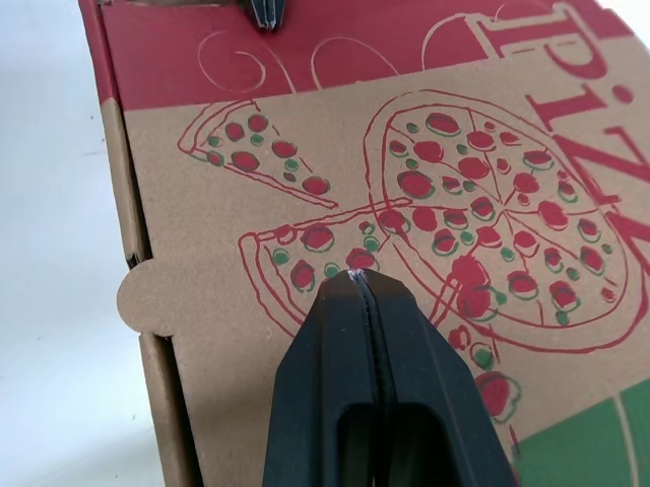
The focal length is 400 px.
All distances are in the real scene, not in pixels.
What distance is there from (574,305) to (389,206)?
6.0 cm

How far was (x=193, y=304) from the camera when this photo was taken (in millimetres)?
95

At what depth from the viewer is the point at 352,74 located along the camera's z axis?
5.40 inches

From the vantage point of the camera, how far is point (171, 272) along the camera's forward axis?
9.8 centimetres

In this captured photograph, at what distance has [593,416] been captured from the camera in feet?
0.332

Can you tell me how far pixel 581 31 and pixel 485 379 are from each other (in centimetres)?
16.0

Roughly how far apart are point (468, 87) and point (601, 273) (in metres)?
0.078

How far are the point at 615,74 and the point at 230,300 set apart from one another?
0.178 meters

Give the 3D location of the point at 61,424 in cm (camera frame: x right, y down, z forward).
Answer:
(-9.8, 6.7, 14.7)

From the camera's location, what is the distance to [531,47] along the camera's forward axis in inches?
6.34

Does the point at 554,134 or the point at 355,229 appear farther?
the point at 554,134

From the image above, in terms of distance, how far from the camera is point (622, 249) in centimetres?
12.6

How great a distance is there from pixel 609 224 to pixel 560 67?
0.236 ft

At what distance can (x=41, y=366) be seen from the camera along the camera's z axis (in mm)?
153

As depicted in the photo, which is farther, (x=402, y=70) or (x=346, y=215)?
(x=402, y=70)

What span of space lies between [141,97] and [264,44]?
4.6cm

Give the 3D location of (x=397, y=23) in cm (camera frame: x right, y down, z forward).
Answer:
(2.8, -8.5, 15.2)

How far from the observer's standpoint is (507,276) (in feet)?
0.372

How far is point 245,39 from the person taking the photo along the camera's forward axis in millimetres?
135

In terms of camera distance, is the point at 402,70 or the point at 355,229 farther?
the point at 402,70

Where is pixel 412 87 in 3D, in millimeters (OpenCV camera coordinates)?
(31, -55, 140)
